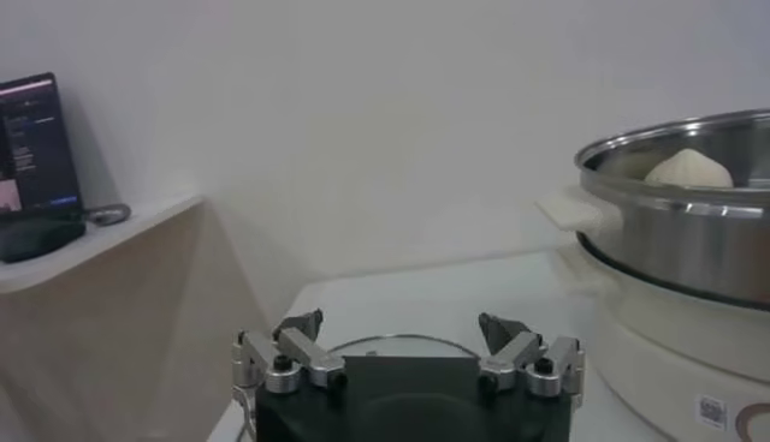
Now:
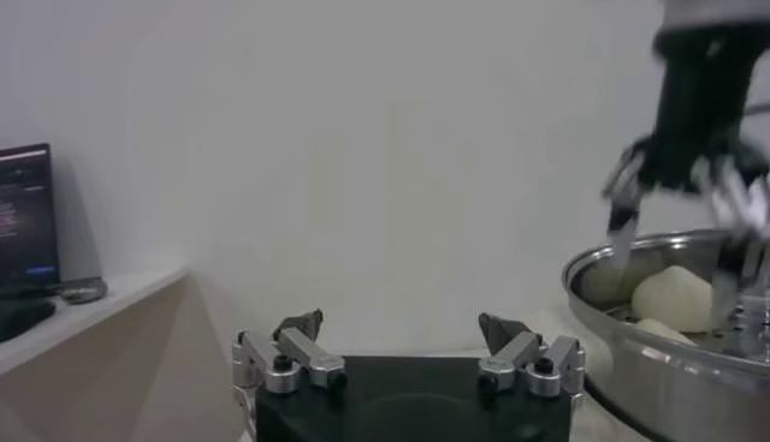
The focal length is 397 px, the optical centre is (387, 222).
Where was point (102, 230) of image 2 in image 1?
[117, 160]
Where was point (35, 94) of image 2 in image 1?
[31, 20]
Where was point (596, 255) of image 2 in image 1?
[609, 143]
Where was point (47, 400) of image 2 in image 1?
[85, 326]
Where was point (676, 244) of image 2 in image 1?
[690, 131]
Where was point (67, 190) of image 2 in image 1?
[78, 122]
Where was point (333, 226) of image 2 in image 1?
[344, 145]
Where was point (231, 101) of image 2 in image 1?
[233, 19]
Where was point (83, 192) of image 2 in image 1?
[94, 123]
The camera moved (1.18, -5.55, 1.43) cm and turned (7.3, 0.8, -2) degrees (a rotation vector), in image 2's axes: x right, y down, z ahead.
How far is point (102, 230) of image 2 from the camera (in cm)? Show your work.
Match in image 1: (117, 160)
Lens distortion: small
With the camera's turn undone = (117, 160) rotated by (-7.3, -0.8, 2) degrees = (114, 201)
Shift in y = 201 − 230 = -29 px
Pixels from centre = 201 − 222 = -21 px
Depth = (focal length × move down − pixels from centre × move ahead) / shift = (397 × (-5.55) − (-21) × 1.43) / (-29) = (-2203.35 − (-30.03)) / (-29) = -2173.32 / (-29) = 74.9 cm
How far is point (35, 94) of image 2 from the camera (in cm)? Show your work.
Match in image 1: (31, 20)
Lens distortion: small
With the camera's turn undone = (31, 20) rotated by (-7.3, -0.8, 2) degrees = (47, 67)
Shift in y = 67 − 94 = -27 px
Pixels from centre = 67 − 222 = -155 px
Depth = (focal length × move down − pixels from centre × move ahead) / shift = (397 × (-5.55) − (-155) × 1.43) / (-27) = (-2203.35 − (-221.65)) / (-27) = -1981.7 / (-27) = 73.4 cm
